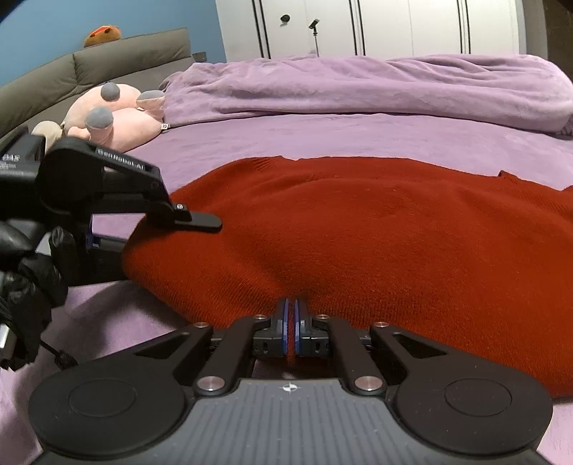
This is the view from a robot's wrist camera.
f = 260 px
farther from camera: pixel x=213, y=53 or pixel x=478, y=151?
pixel x=213, y=53
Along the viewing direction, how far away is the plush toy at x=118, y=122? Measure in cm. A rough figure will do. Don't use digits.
sixty-four centimetres
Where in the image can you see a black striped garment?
black striped garment not visible
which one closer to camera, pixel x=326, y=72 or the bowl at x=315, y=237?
not in frame
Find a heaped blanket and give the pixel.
x=358, y=89
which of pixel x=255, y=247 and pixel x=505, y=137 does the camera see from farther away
pixel x=505, y=137
